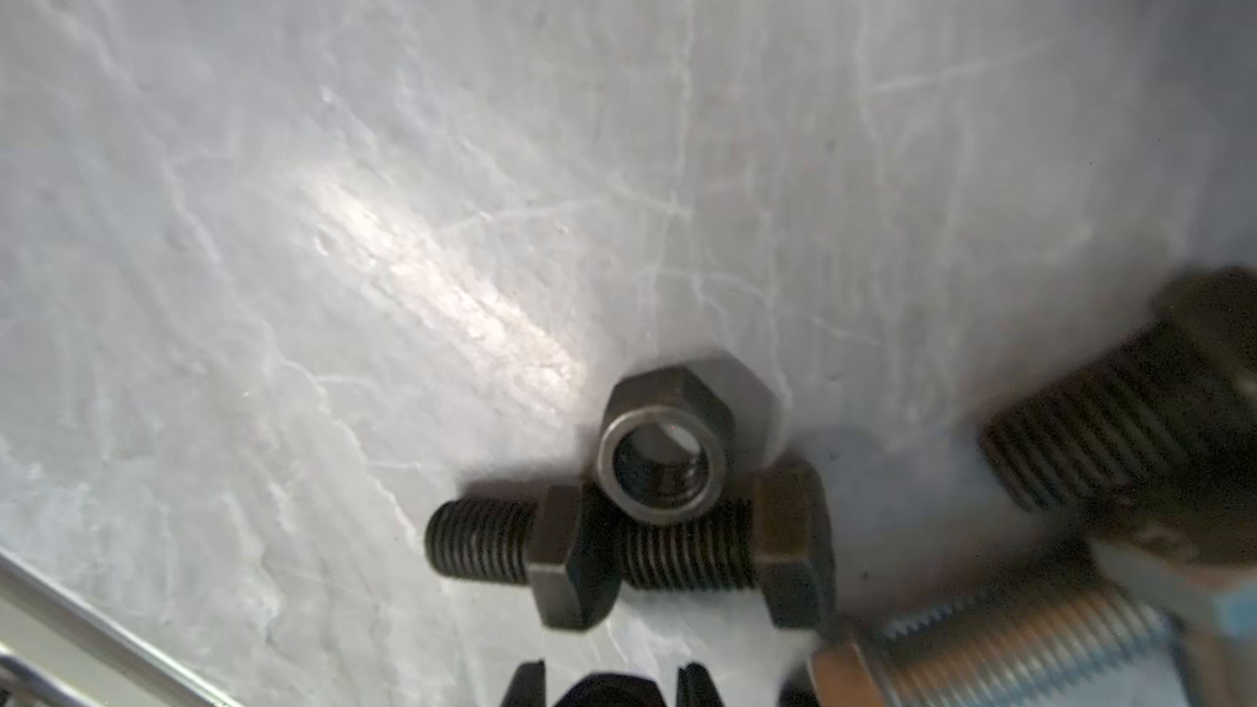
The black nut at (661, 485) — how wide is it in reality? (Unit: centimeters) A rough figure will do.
2
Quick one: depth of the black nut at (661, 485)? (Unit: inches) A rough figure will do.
4
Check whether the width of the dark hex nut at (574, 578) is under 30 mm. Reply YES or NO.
YES
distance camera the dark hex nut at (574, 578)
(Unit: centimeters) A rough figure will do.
8
